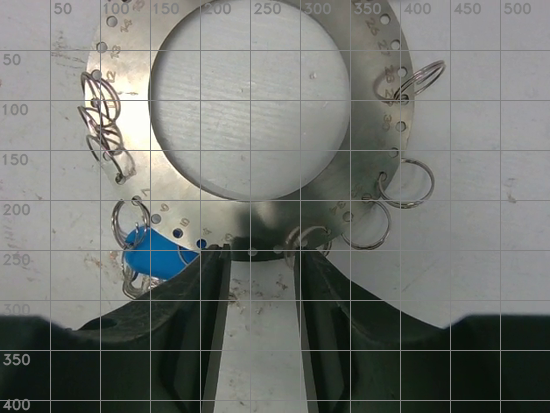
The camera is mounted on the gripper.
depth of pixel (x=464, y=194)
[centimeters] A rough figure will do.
17 cm.
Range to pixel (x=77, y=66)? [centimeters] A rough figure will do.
17 cm.
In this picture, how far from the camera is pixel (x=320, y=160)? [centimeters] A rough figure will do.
17 cm.
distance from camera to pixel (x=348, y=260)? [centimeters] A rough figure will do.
18 cm.
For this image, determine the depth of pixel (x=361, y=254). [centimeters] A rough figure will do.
18 cm.
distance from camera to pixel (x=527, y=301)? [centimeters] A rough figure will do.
18 cm.
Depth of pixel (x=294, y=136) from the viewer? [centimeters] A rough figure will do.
17 cm.
